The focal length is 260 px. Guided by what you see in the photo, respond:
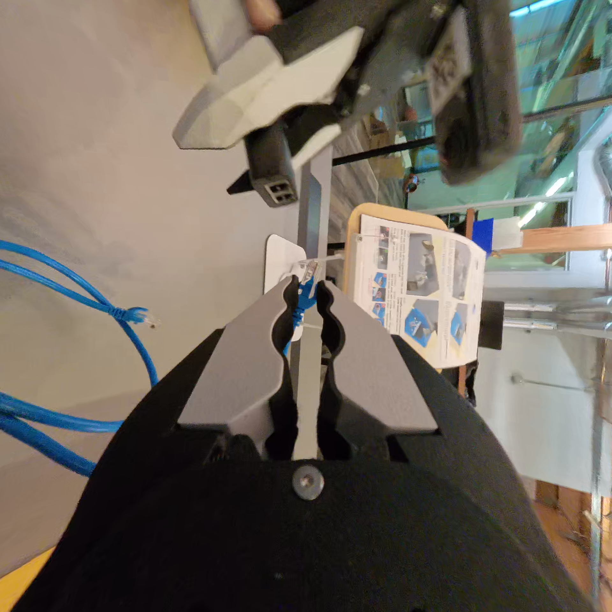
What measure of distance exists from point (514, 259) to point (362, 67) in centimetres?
465.5

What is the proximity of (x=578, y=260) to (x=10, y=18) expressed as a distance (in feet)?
14.862

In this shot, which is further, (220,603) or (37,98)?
(37,98)

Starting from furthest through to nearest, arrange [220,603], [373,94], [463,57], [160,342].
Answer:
[160,342] → [373,94] → [463,57] → [220,603]

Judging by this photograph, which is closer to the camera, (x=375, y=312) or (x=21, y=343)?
(x=21, y=343)

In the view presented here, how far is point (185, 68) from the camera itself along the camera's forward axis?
0.334 meters

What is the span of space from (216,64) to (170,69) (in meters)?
0.308

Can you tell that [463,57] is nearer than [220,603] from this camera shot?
No

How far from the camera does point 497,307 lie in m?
1.640

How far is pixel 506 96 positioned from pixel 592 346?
16.523ft

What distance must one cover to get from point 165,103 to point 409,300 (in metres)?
0.482

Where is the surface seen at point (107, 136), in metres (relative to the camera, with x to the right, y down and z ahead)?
(-0.201, -0.172, 0.260)

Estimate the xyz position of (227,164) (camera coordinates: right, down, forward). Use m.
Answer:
(-0.124, -0.225, 0.408)

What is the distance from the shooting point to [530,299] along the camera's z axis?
3.736 metres

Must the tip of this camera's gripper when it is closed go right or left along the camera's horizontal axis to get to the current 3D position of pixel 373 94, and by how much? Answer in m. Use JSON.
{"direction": "right", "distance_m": 0.042}

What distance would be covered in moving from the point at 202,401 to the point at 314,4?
149mm

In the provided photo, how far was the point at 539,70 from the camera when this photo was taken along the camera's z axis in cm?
463.4

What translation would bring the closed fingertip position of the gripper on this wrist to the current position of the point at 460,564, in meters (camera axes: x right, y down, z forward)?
(0.024, 0.056, -0.112)

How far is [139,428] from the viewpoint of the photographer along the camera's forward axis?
0.062m

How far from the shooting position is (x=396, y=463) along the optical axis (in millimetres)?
53

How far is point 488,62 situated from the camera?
126 mm

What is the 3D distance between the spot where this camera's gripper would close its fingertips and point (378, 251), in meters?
0.368

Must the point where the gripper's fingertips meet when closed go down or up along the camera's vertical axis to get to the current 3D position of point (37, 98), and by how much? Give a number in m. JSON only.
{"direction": "up", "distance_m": 0.159}

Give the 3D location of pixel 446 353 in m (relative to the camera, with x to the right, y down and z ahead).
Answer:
(0.293, 0.099, 0.536)

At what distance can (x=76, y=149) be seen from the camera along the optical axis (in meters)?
0.238

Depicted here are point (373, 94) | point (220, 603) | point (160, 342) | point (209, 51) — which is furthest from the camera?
point (160, 342)

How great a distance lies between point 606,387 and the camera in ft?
10.446
